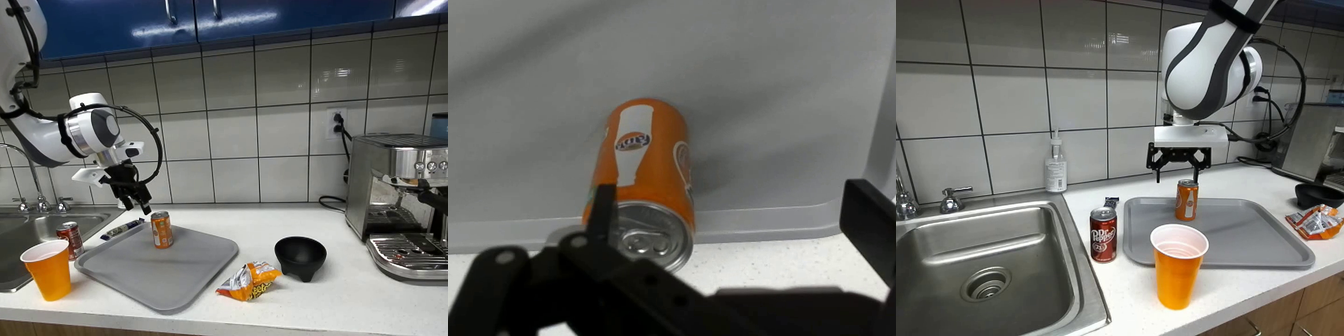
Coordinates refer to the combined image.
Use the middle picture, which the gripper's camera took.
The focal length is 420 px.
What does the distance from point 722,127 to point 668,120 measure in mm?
47

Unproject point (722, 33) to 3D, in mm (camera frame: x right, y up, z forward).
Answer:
(30, 80, 247)

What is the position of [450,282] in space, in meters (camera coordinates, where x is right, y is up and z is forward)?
(-0.207, -0.107, 0.384)

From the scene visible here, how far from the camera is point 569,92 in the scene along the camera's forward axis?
26.8 centimetres

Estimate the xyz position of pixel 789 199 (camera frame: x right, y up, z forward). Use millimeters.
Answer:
(88, -24, 322)

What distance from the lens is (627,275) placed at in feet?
0.304

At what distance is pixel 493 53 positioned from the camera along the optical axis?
0.826 ft

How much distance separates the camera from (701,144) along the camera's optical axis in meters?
0.292

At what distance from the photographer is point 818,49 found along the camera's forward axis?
25.4 centimetres

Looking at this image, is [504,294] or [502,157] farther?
[502,157]

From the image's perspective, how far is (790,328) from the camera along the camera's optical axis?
0.280ft

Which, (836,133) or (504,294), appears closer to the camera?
(504,294)

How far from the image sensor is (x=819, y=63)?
0.259 metres

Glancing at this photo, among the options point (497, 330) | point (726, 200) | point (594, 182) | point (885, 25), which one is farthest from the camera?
point (726, 200)

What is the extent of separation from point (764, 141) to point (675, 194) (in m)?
0.113

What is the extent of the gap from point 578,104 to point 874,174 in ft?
0.698

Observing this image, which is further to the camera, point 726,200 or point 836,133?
point 726,200

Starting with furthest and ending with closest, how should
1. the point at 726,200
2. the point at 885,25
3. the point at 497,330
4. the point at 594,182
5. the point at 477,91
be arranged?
the point at 726,200, the point at 477,91, the point at 885,25, the point at 594,182, the point at 497,330

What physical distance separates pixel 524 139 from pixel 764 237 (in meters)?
0.193

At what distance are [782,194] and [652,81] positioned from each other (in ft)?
0.436

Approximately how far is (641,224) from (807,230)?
17.2 centimetres

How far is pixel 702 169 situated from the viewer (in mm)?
304

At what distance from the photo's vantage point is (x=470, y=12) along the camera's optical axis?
0.237m
